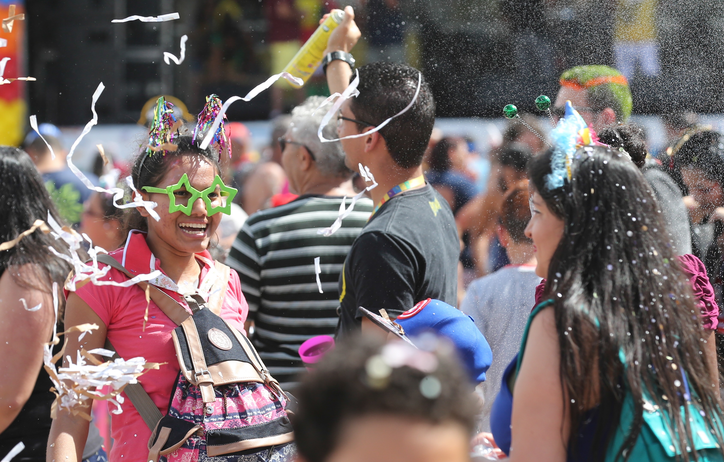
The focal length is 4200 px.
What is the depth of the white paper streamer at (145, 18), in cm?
706.2
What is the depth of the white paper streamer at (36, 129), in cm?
688.9
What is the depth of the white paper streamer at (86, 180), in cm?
689.6
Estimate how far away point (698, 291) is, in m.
7.02
